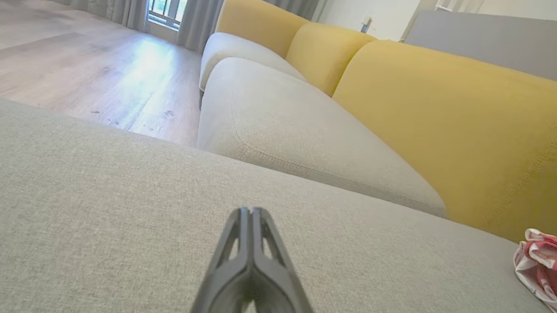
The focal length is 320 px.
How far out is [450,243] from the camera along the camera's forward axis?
434 mm

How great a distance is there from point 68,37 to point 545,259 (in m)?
2.571

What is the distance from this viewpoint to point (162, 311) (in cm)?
17.2

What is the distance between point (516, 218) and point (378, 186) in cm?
33.1

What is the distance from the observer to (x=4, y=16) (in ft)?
6.452

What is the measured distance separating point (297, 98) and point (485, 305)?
2.683 feet

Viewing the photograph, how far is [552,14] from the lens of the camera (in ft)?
4.692

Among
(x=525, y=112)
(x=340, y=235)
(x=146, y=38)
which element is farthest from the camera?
(x=146, y=38)

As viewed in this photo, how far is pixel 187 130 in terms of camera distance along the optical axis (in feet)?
4.809

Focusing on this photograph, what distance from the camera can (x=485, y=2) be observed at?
1.791 m

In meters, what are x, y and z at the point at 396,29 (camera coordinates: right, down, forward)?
(0.658, -0.712, 1.965)

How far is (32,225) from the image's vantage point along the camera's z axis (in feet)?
0.620

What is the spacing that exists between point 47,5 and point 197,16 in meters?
1.352

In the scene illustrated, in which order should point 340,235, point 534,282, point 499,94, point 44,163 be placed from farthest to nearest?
point 499,94 > point 534,282 > point 340,235 > point 44,163

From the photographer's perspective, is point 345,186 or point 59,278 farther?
point 345,186

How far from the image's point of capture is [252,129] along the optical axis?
67.8 centimetres

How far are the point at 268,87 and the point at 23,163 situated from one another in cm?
84.0

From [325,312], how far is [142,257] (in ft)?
0.439

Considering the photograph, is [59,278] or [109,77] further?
[109,77]

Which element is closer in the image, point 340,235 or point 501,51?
point 340,235

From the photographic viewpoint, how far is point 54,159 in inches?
10.42

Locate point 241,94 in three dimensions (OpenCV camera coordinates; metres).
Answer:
(-0.105, -0.171, 0.915)

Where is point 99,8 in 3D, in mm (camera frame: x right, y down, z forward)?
(-1774, -1471, 3188)
